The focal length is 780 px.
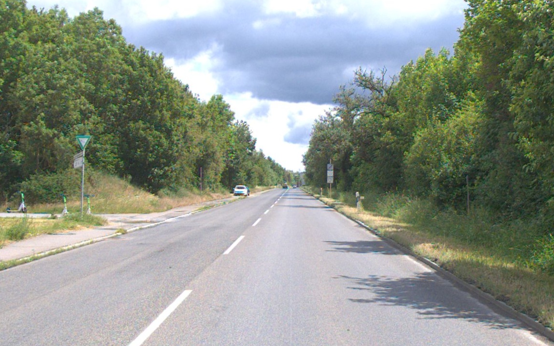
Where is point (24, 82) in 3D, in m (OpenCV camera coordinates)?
(-14.46, -4.94, 45.48)

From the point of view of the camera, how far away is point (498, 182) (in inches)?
909

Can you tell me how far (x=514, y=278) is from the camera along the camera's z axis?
38.6 ft

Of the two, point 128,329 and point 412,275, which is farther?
point 412,275

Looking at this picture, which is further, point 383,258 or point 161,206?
point 161,206

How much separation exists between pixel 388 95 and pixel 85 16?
71.5ft

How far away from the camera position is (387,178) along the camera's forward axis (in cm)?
5404

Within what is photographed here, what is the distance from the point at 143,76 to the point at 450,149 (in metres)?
27.1

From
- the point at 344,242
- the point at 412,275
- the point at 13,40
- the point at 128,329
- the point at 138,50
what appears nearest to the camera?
the point at 128,329

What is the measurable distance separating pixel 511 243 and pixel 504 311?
24.3ft

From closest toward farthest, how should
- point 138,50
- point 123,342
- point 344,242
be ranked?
point 123,342 < point 344,242 < point 138,50

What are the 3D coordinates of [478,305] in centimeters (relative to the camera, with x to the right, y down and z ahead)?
(266, 167, 1018)

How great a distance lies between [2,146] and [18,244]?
28587 millimetres

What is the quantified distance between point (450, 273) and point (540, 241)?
3745 mm

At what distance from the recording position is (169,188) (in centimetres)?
6288

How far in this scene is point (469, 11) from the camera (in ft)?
70.8

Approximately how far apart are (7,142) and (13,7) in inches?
318

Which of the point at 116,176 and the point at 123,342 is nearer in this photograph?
the point at 123,342

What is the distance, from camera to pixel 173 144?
183 feet

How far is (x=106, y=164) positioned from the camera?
50732mm

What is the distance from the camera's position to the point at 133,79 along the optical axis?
176 ft

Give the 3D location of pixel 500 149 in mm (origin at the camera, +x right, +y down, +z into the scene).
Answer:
(6722, -679, 23165)

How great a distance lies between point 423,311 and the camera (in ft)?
32.0
